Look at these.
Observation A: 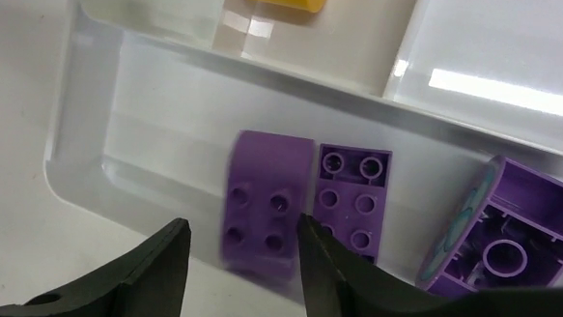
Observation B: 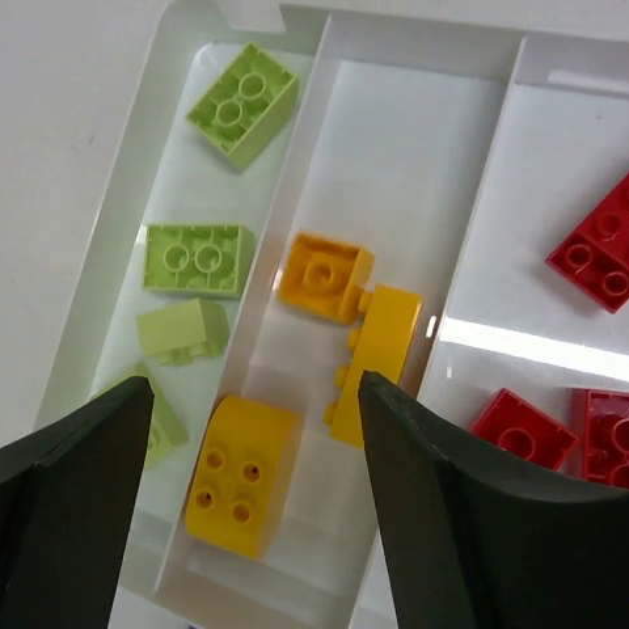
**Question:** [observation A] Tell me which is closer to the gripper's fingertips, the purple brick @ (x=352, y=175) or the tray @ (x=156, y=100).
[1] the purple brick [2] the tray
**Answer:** [1] the purple brick

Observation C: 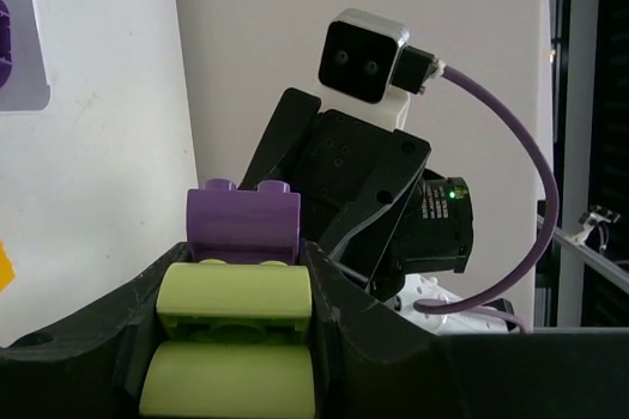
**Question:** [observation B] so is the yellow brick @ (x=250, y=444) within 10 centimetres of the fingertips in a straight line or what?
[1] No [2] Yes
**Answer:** [2] Yes

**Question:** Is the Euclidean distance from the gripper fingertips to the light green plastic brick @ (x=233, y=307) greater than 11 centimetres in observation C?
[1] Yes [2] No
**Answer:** [2] No

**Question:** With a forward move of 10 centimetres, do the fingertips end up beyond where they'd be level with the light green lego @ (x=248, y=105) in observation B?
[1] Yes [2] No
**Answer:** [2] No

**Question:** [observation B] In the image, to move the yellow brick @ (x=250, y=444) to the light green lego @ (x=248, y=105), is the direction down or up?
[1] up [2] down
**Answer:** [1] up

